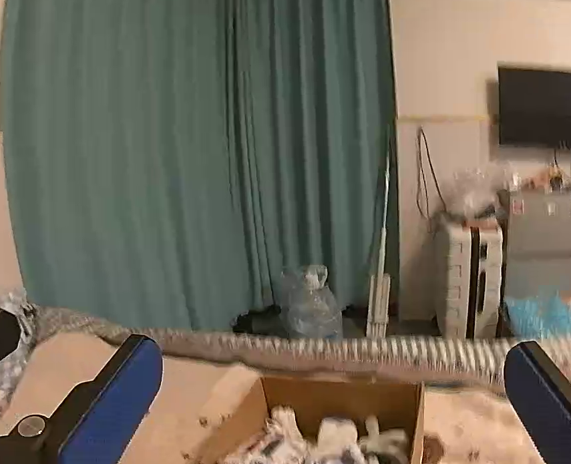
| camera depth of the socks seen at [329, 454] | 0.4 m |
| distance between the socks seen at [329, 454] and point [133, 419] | 0.4 m |
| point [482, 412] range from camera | 0.5 m |
